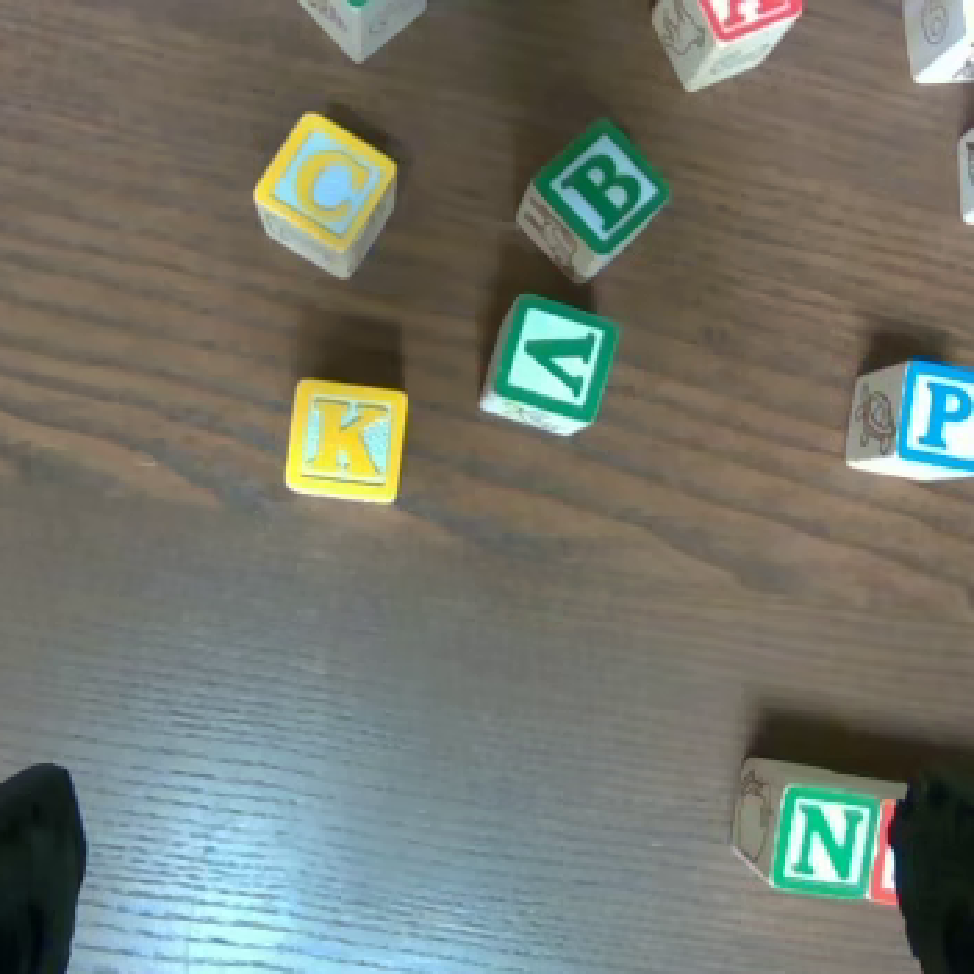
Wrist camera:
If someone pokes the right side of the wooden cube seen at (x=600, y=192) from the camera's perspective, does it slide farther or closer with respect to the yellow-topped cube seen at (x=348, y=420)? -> Closer
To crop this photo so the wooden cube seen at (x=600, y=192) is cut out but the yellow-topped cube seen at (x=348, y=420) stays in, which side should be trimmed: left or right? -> Right
